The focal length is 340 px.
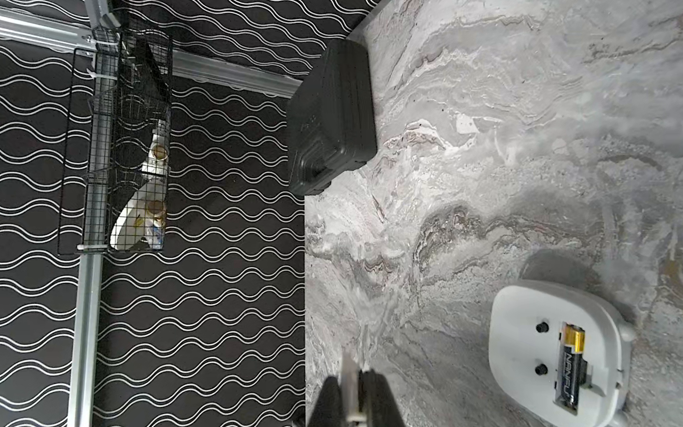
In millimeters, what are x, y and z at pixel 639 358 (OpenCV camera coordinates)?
(210, 95, 233)

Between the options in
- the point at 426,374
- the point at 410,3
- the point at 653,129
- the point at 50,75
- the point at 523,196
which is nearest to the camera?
the point at 653,129

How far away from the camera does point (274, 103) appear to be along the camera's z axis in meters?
0.835

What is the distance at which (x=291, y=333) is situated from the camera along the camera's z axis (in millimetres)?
809

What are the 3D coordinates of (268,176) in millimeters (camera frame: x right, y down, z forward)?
(-171, -83, 812)

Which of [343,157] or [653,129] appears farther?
[343,157]

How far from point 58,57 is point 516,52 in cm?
77.9

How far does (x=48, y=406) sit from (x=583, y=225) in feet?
2.698

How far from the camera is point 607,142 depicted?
0.252 meters

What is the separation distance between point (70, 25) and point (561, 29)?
76.6 centimetres

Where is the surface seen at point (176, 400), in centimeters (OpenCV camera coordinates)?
(-31.8, 33.7, 69.4)

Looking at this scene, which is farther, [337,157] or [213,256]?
[213,256]

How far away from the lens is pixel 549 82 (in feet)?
0.957

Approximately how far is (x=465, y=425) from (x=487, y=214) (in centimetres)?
21.1

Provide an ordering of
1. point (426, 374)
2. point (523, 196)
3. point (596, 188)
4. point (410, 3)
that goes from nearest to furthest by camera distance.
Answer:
point (596, 188) → point (523, 196) → point (426, 374) → point (410, 3)

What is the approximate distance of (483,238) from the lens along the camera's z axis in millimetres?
351

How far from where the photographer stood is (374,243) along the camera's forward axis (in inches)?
20.83

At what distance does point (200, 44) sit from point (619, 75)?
2.284 feet

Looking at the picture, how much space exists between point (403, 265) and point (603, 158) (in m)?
0.264

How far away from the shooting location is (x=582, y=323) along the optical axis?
0.761 feet

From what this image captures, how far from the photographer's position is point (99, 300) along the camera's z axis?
643 mm

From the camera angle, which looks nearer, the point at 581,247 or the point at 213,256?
the point at 581,247

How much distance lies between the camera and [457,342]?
0.379 meters
